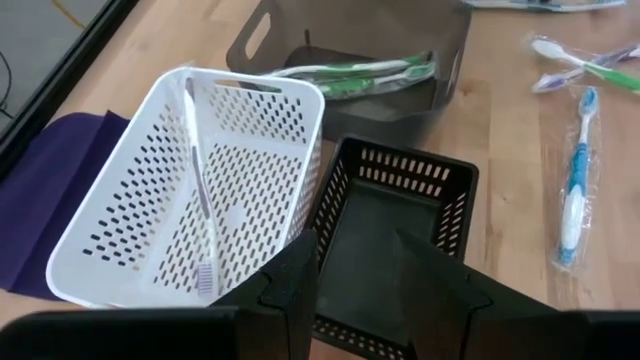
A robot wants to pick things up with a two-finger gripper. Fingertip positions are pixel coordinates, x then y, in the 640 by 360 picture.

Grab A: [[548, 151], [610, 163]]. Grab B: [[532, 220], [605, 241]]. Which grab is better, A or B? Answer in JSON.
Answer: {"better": "A", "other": "off_balance"}

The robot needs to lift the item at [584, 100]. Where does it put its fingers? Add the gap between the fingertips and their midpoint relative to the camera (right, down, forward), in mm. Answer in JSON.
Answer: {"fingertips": [[556, 162], [600, 173]], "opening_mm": 36, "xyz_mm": [234, -14, 293]}

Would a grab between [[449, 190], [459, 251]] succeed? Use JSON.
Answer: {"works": false, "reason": "too_narrow"}

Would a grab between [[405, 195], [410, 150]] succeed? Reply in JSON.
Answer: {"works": false, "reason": "blocked"}

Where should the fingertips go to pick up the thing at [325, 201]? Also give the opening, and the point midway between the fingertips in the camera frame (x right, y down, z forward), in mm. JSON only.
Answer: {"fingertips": [[422, 215], [493, 199]], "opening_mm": 60, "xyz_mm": [110, 20, 263]}

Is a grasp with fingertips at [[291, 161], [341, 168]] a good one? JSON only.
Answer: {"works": true}

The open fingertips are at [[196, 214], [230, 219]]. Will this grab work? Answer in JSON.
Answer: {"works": true}

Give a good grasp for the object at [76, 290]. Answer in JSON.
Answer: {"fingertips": [[190, 199], [232, 208]]}

